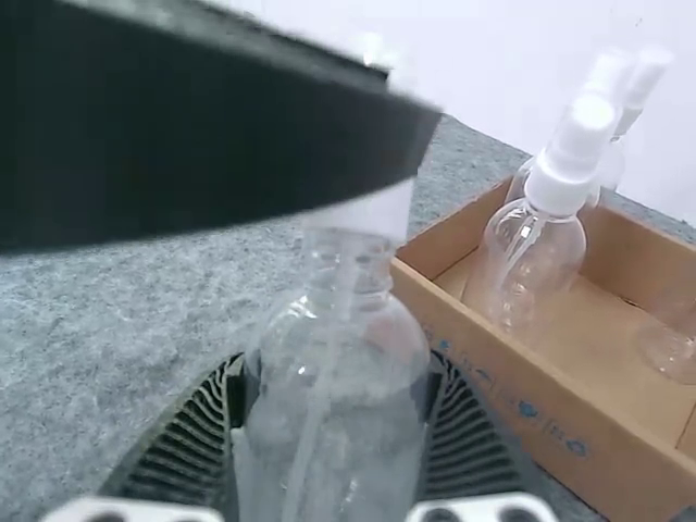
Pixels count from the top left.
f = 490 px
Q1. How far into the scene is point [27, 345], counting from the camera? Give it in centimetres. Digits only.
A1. 25.9

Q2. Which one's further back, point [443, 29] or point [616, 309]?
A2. point [443, 29]

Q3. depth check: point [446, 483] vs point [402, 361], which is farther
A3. point [402, 361]

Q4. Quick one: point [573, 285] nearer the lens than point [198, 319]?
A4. No.

